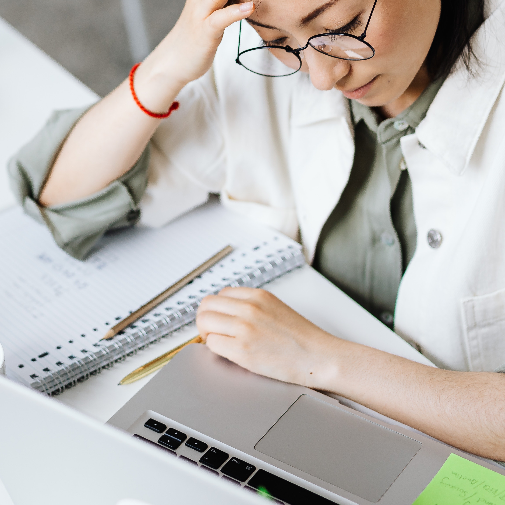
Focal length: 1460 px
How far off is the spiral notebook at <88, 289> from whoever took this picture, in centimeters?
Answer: 109.8 cm
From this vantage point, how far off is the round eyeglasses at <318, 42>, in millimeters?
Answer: 1026 mm
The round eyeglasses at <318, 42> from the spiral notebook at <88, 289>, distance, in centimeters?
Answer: 25.3 cm
